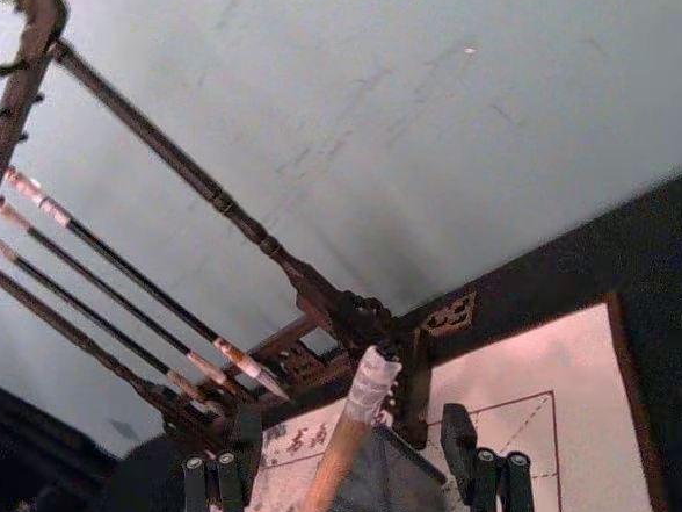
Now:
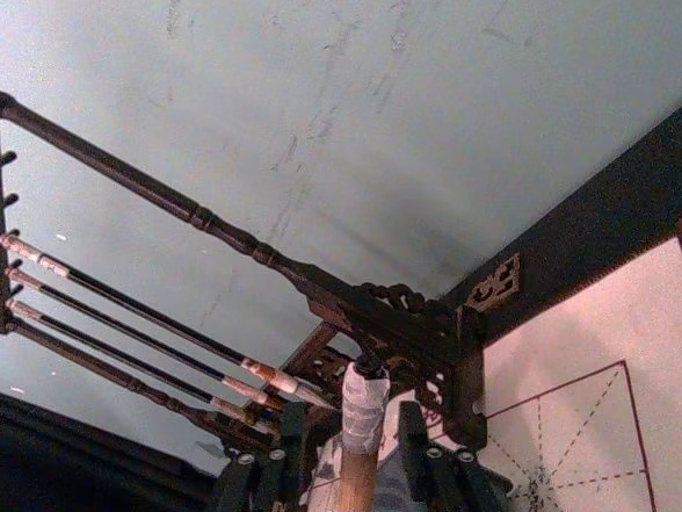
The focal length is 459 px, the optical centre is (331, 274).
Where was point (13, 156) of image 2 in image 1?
[41, 98]
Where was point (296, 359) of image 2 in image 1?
[265, 346]
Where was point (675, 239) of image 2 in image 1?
[605, 305]
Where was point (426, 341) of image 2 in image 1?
hidden
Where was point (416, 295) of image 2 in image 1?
[385, 310]
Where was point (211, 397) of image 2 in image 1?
[168, 369]
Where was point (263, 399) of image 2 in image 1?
[221, 380]
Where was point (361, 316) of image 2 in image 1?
[341, 318]
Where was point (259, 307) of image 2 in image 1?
[221, 294]
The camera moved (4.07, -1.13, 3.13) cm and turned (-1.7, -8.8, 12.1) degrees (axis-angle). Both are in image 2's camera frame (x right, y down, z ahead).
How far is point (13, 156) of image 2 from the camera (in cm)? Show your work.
Same point in image 1: (41, 98)
Lens distortion: small
Without the rotation = (41, 98) rotated by (1.7, 8.8, -12.1) degrees = (101, 151)
Parallax in x = 101 − 13 = 88 px
Pixels from centre = 101 − 331 = -230 px
Depth = (focal length × move right − pixels from centre × move ahead) ÷ parallax = (459 × 4.07 − (-230) × 3.13) ÷ 88 = (1868.13 − (-719.9)) ÷ 88 = 2588.03 ÷ 88 = 29.4 cm
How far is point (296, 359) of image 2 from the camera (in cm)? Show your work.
Same point in image 1: (265, 346)
Lens distortion: small
Without the rotation = (265, 346) rotated by (1.7, 8.8, -12.1) degrees = (350, 336)
Parallax in x = 350 − 296 = 54 px
Pixels from centre = 350 − 331 = 19 px
Depth = (focal length × move right − pixels from centre × move ahead) ÷ parallax = (459 × 4.07 − 19 × 3.13) ÷ 54 = (1868.13 − 59.47) ÷ 54 = 1808.66 ÷ 54 = 33.5 cm
